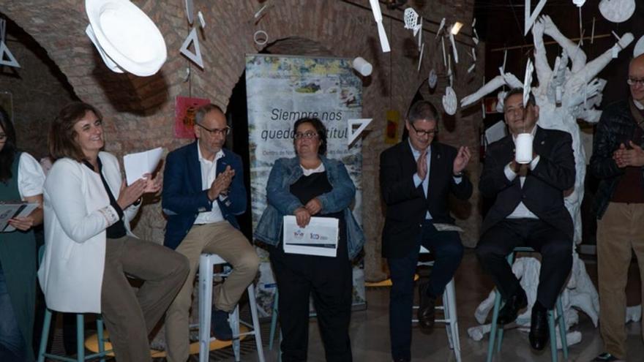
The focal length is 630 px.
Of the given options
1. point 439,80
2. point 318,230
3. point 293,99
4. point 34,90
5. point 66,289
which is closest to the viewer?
point 66,289

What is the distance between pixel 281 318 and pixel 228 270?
537 mm

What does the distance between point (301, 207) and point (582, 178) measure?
205 centimetres

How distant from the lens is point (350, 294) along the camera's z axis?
3.54m

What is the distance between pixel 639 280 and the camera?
20.0ft

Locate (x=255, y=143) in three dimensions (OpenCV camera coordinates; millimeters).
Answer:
(-497, -277, 4648)

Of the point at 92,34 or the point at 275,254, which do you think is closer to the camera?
the point at 92,34

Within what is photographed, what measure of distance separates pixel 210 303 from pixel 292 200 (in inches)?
29.6

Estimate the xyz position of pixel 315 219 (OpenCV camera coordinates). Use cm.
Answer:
(-4, 21, 344)

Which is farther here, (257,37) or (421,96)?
(421,96)

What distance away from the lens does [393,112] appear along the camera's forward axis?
651 cm

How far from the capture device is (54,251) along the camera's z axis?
2.93 metres

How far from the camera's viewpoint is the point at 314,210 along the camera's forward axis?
11.3ft

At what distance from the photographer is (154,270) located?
321 cm

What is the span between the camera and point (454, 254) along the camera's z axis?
3.59 meters

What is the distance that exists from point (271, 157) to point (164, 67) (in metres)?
1.04

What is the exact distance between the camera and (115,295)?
2.98 m

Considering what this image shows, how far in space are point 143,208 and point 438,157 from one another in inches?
78.1

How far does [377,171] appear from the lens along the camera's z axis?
20.9 feet

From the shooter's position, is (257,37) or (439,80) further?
(439,80)

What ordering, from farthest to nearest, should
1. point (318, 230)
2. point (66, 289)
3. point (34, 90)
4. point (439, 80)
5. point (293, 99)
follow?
1. point (439, 80)
2. point (34, 90)
3. point (293, 99)
4. point (318, 230)
5. point (66, 289)

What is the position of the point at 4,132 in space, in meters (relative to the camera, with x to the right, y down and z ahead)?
(-1.60, -0.24, 3.17)

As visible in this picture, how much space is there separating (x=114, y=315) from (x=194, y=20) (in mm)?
2181
